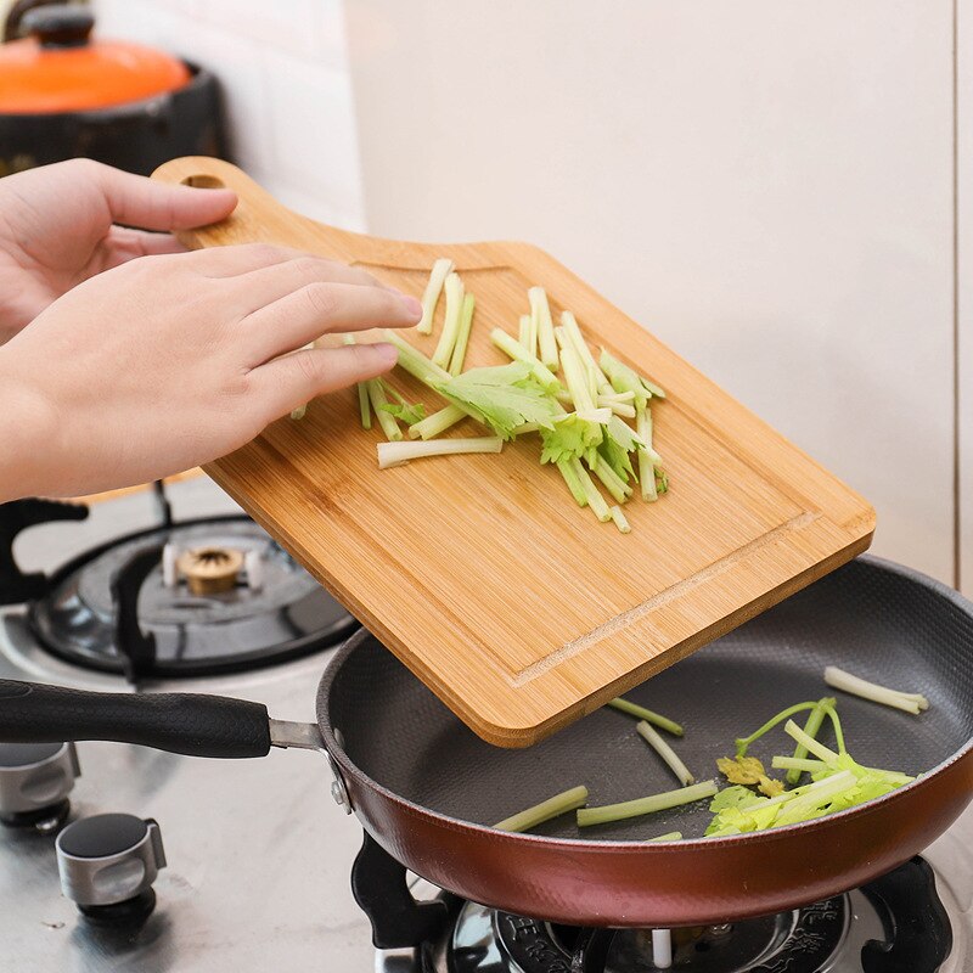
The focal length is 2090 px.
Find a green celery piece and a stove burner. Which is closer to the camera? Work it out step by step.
Green celery piece: at (646, 804), depth: about 85.5 cm
Stove burner: at (191, 603), depth: about 108.4 cm
Comparison: 85.5 < 108.4
Closer to the camera: green celery piece
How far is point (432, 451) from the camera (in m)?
0.866
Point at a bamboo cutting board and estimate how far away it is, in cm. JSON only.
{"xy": [516, 518], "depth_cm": 84.7}
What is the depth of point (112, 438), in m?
0.813
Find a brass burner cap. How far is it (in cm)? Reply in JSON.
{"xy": [211, 569], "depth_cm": 108.7}
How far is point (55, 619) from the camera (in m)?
1.089
